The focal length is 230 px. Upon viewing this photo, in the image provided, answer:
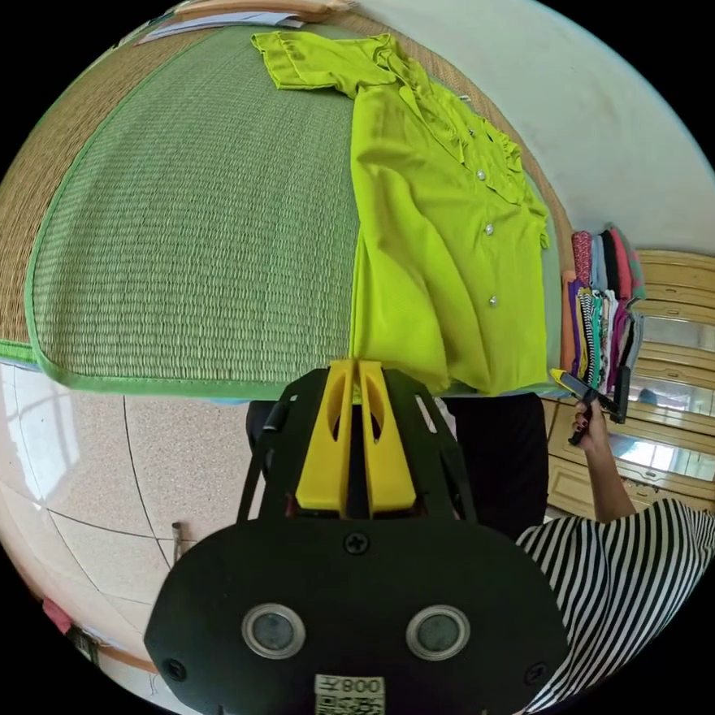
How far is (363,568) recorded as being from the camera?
3.9 centimetres

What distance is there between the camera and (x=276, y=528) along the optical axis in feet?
0.152

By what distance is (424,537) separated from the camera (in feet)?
0.147

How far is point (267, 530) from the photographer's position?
45 millimetres

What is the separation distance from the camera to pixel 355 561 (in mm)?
40

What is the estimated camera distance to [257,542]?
4.2 centimetres

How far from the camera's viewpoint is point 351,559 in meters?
0.041

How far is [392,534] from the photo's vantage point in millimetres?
46
